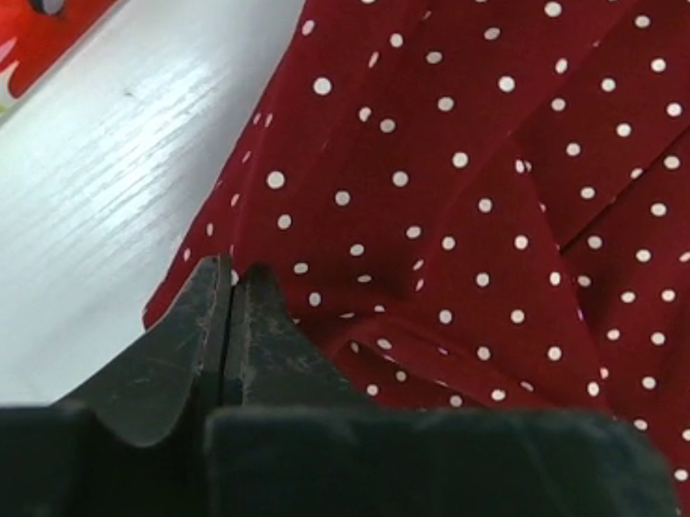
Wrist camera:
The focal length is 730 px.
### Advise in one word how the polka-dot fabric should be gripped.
Gently

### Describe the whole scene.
A piece of dark red fabric with white polka dots lies in loose folds on a shiny white surface. The dark jaws of a gripper reach in from the bottom, with their tips close together at the cloth. Part of a bright red-orange item with a colorful pattern shows in the top left corner.

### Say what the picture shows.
A dark gripper is at the edge of a dark red, white-dotted cloth on a white surface.

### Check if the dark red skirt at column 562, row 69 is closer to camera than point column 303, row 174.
No.

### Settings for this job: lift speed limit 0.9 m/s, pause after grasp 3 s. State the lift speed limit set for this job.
The lift speed limit is 0.9 m/s.

